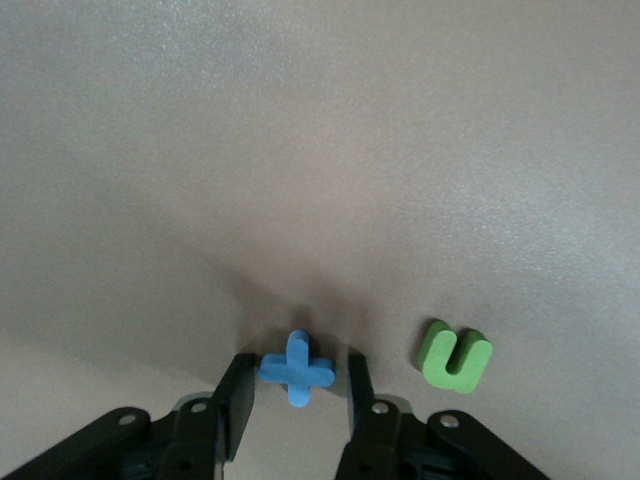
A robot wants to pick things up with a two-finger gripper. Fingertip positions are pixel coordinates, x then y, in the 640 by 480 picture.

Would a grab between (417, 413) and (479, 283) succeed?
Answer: Yes

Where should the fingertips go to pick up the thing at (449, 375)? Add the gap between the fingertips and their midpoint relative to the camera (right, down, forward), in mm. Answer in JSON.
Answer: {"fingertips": [[394, 339], [504, 366]], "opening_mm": 46, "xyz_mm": [50, 42, 150]}

